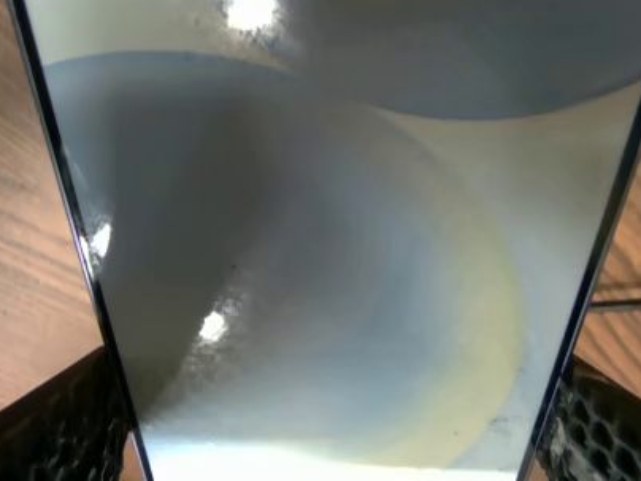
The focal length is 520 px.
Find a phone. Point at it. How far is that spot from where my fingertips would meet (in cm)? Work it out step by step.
Where the fingertips would meet: at (340, 379), depth ≈ 9.5 cm
Phone: at (346, 86), depth ≈ 6.1 cm
Forward = object depth - fingertip depth = 6.1 - 9.5 = -3.4 cm
Right of the fingertips ≈ 0.1 cm
Down from the fingertips ≈ -4.7 cm
Total distance = √(forward² + right² + down²) = √((-3.4)² + 0.1² + (-4.7)²) = 5.8 cm
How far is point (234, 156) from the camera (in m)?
0.07
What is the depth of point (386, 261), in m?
0.07
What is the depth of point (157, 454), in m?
0.10
